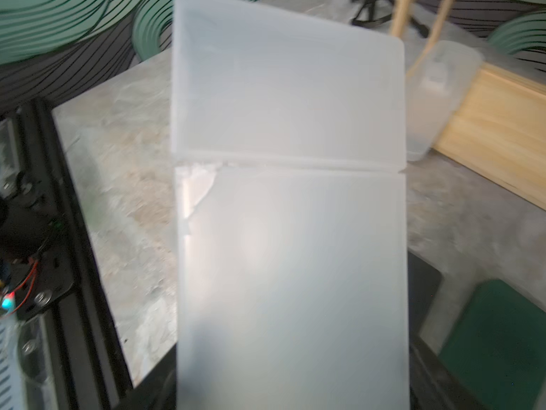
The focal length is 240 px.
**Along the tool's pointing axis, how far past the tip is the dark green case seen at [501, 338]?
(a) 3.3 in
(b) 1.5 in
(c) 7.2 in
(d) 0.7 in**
(a) 3.3 in

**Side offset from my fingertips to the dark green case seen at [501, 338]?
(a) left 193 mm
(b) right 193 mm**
(b) right 193 mm

